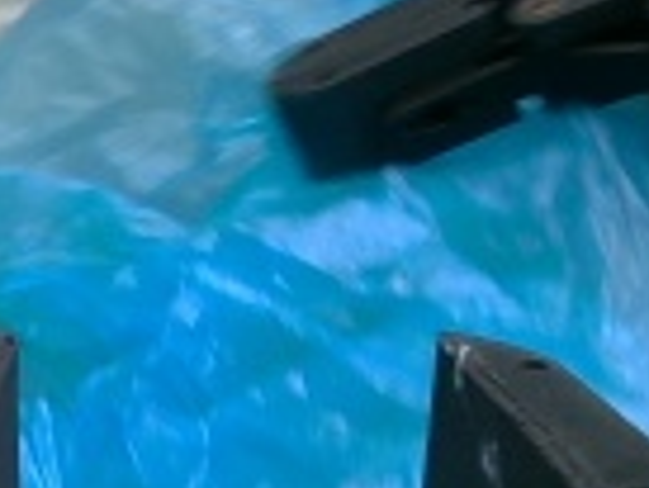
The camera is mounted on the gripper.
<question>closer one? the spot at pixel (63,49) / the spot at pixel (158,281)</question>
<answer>the spot at pixel (158,281)</answer>
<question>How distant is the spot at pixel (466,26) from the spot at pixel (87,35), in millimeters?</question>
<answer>about 74 mm</answer>
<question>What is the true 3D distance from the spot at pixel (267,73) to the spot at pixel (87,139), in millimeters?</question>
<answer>about 36 mm</answer>
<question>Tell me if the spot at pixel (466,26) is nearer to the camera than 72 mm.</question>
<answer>no</answer>
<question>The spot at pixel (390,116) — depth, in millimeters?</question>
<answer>about 184 mm</answer>
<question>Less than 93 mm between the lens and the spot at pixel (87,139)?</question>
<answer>no</answer>
